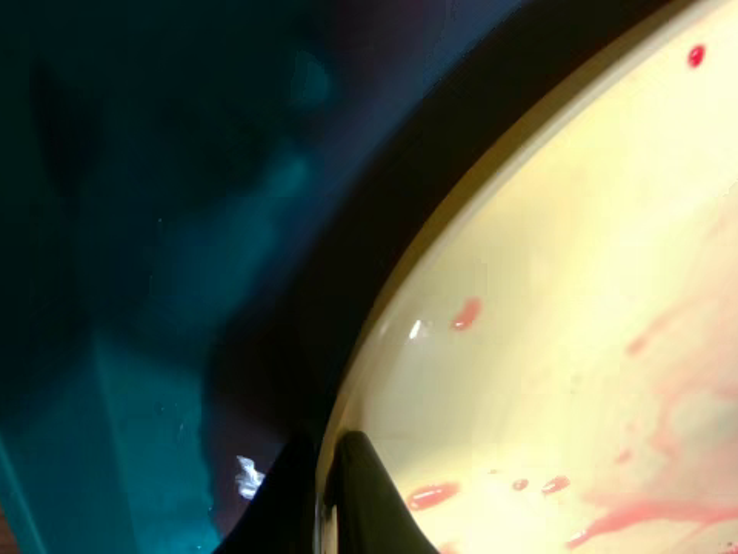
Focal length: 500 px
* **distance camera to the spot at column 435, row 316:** 87 mm
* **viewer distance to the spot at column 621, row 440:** 117 mm
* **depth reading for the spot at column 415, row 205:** 76 mm
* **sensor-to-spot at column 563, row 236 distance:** 85 mm
